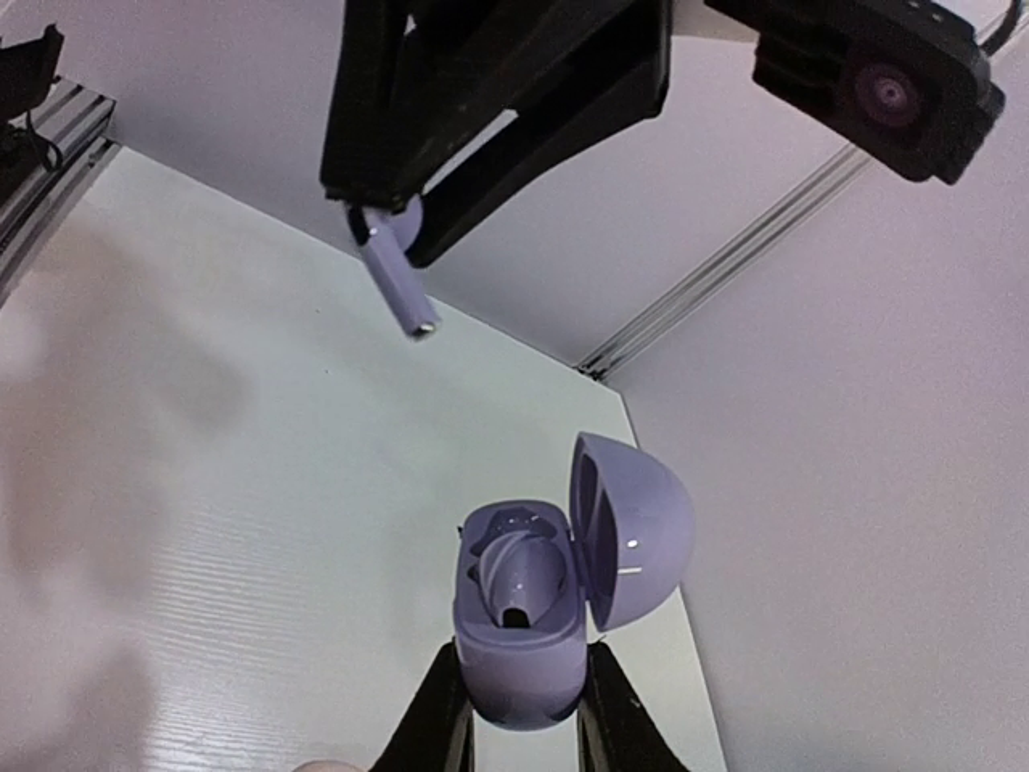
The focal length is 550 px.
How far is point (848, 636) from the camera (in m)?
0.438
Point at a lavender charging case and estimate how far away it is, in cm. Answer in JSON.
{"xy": [531, 571], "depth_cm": 8.1}
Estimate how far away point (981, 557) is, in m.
0.363
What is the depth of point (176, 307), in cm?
35.3
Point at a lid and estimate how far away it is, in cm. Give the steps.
Pixel: (631, 510)
Opposite edges: (575, 535), (692, 513)
Size in the image = sqrt((692 - 575)^2 + (535 - 513)^2) = 119 px
Actual size: about 2.0 cm
Depth = focal length * actual size / size in the image = 550 * 2.0 / 119 = 9.2 cm
